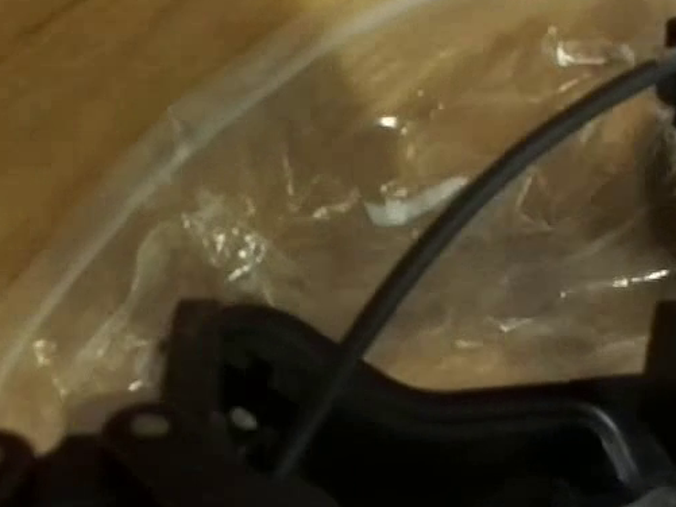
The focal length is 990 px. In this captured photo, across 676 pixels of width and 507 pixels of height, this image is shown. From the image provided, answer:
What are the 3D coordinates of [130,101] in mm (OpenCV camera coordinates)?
(-33, -24, 156)

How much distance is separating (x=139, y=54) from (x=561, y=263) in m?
0.09

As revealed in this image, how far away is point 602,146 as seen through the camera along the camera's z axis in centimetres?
19.1

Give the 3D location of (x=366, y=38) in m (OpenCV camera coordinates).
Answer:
(0.005, -0.036, 0.168)

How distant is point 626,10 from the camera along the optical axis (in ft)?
0.60

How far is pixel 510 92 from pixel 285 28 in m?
0.04

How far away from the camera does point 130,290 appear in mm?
171

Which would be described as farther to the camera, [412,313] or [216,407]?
[412,313]

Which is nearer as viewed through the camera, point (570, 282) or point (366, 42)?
point (366, 42)

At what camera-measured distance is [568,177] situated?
191 mm

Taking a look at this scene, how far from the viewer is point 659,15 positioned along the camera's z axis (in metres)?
0.18

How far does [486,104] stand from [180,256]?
6.1 centimetres

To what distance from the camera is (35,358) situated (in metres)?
0.17

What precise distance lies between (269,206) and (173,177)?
0.02 m

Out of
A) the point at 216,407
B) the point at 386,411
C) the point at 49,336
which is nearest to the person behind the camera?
the point at 216,407

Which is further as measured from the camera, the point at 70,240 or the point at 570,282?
the point at 570,282

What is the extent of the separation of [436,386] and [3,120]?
96 millimetres

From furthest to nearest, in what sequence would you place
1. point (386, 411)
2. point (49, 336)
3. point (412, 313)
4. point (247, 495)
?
point (412, 313) → point (49, 336) → point (386, 411) → point (247, 495)

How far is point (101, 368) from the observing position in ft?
0.57

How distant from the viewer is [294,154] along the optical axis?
0.566 feet

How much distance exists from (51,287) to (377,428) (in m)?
0.06

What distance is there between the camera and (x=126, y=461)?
11.0 cm

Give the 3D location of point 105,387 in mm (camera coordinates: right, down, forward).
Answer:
(-42, 24, 176)
